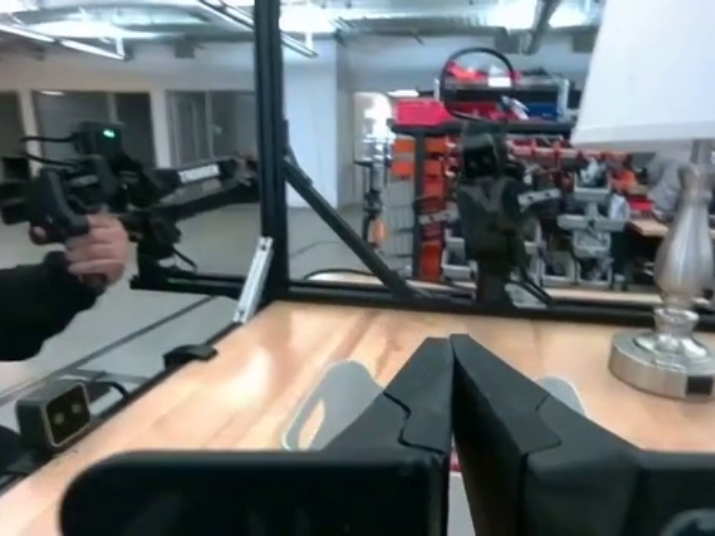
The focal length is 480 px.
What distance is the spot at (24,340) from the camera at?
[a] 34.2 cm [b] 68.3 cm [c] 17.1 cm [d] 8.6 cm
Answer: b
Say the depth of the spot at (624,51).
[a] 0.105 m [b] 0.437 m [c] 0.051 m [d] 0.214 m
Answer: b
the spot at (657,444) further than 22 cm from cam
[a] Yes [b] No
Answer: a
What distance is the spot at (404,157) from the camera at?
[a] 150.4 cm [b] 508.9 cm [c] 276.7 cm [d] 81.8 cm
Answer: c
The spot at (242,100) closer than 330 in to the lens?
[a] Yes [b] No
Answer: a
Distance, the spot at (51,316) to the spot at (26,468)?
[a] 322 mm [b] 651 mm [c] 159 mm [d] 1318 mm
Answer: a
